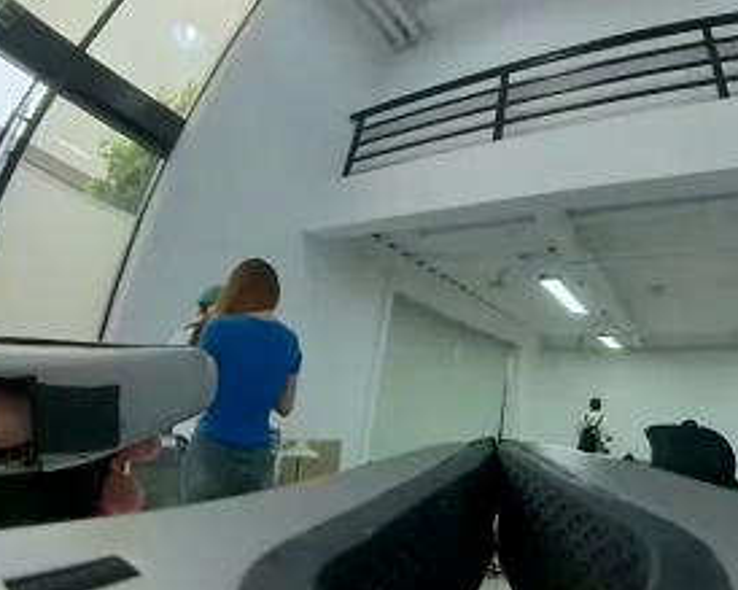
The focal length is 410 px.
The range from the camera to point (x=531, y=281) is 159.5 in.
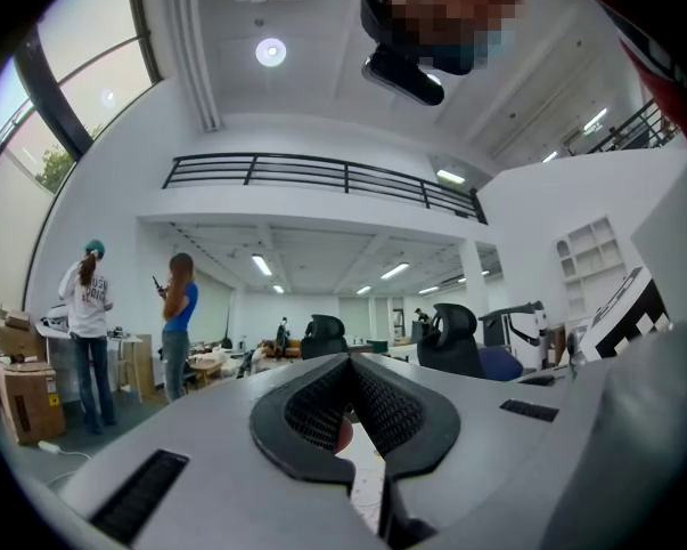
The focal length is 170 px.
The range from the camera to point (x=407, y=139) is 119.7 in.
